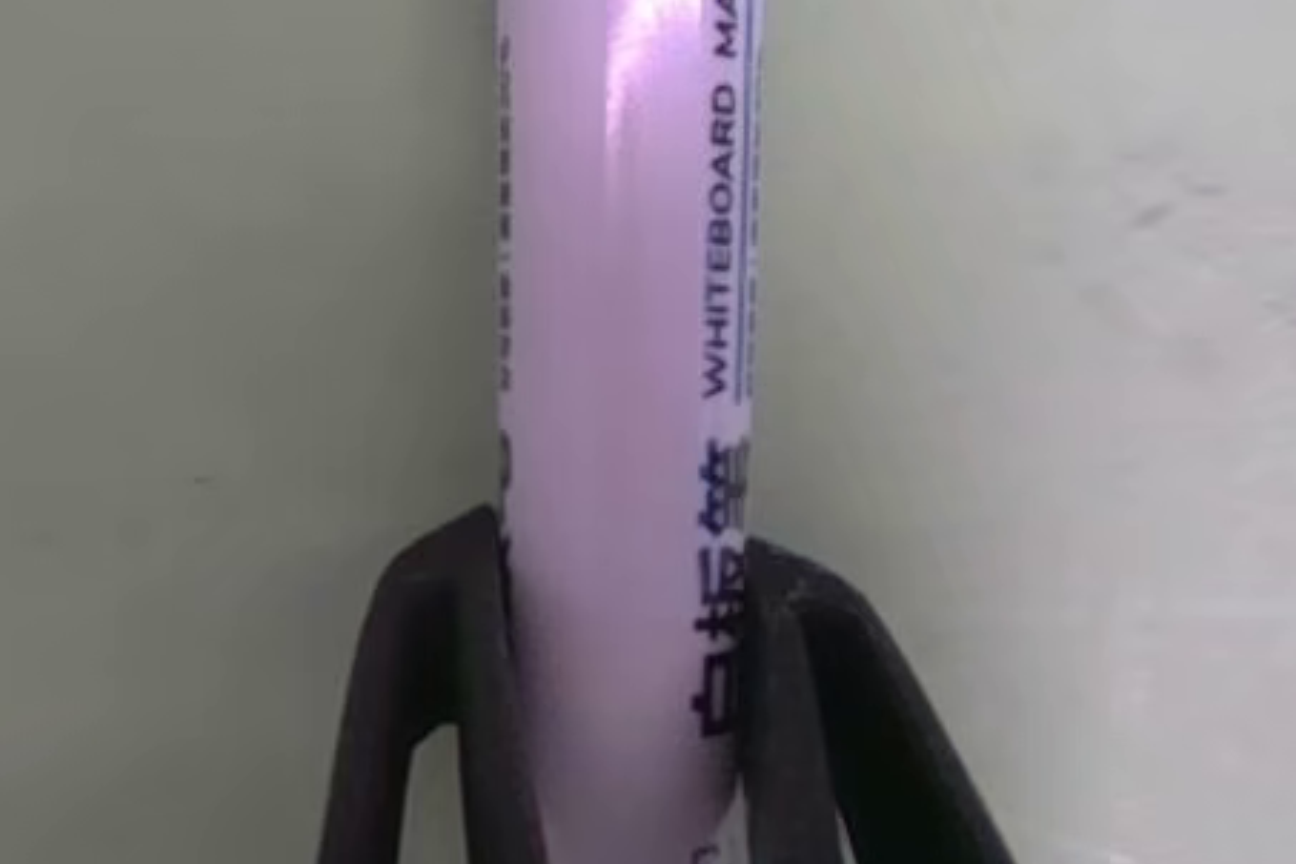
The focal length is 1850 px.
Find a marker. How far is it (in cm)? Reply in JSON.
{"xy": [622, 181], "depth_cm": 10.7}
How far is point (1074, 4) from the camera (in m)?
0.121
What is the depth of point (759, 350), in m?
0.125
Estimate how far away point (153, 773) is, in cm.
13.1
